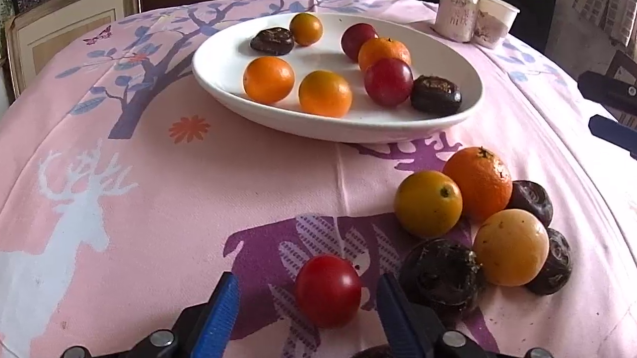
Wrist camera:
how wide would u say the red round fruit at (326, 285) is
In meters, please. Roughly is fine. 0.03 m
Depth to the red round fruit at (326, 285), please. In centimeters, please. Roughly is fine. 12 cm
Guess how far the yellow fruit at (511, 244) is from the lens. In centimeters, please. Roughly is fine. 12 cm
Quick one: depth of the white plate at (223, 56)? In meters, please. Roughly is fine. 0.26 m
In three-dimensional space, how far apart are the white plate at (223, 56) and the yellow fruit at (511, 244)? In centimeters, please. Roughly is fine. 28 cm
